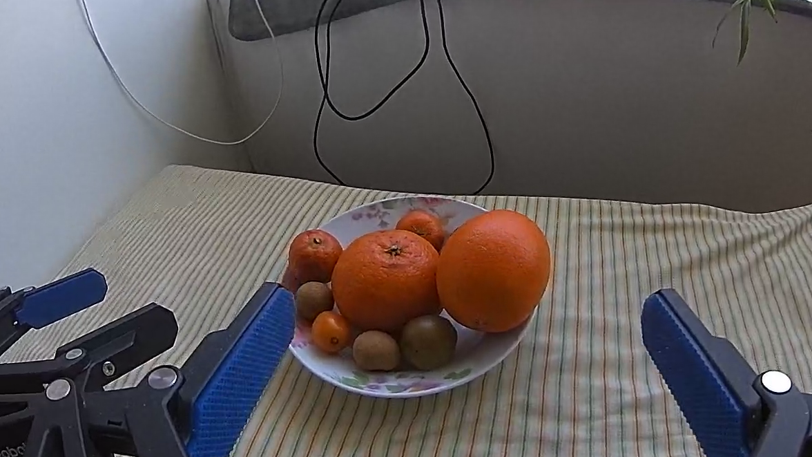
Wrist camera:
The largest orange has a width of 0.061 m.
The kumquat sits 0.224 m from the camera.
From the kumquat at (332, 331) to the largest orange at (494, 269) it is 0.102 m.
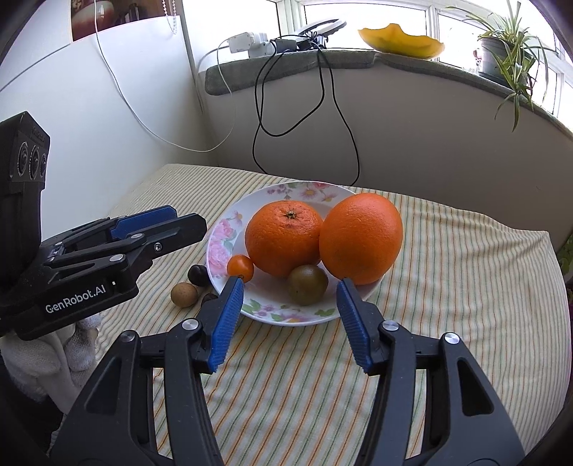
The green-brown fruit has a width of 0.031 m.
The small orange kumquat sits 0.176 m from the camera.
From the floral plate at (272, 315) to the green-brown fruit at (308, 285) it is 0.035 m.
